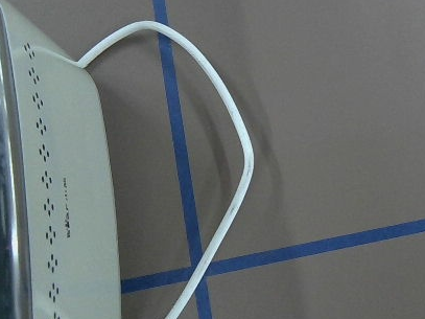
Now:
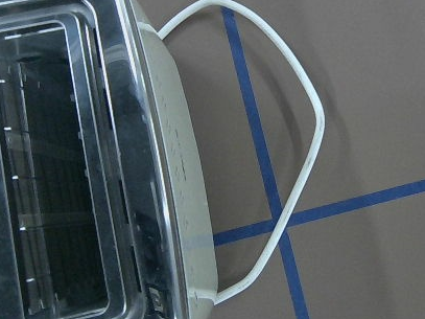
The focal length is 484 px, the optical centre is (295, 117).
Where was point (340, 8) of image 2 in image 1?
[285, 43]
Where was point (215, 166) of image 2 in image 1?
[134, 205]
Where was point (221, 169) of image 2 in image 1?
[140, 209]
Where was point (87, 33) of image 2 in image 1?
out of view
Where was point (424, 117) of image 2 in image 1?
[364, 165]
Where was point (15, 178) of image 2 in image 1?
out of view
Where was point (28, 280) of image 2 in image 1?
out of view
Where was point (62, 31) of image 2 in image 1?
out of view
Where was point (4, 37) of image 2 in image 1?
out of view
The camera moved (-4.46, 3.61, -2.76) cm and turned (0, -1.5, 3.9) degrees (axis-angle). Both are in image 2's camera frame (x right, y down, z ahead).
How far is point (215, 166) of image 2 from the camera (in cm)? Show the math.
Same point in image 1: (134, 205)
Lens distortion: small
Corrected for the turn = (134, 205) rotated by (0, 1.5, -3.9) degrees = (154, 215)
Parallax in x = 154 − 215 = -61 px
Pixels from centre = 154 − 295 = -141 px
Depth = (focal length × move right − pixels from centre × move ahead) ÷ parallax = (484 × (-4.46) − (-141) × (-2.76)) ÷ (-61) = (-2158.64 − 389.16) ÷ (-61) = -2547.8 ÷ (-61) = 41.8 cm
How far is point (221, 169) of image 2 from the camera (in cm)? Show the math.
Same point in image 1: (140, 209)
Lens distortion: small
Corrected for the turn = (140, 209) rotated by (0, 1.5, -3.9) degrees = (160, 218)
Parallax in x = 160 − 221 = -61 px
Pixels from centre = 160 − 295 = -135 px
Depth = (focal length × move right − pixels from centre × move ahead) ÷ parallax = (484 × (-4.46) − (-135) × (-2.76)) ÷ (-61) = (-2158.64 − 372.6) ÷ (-61) = -2531.24 ÷ (-61) = 41.5 cm
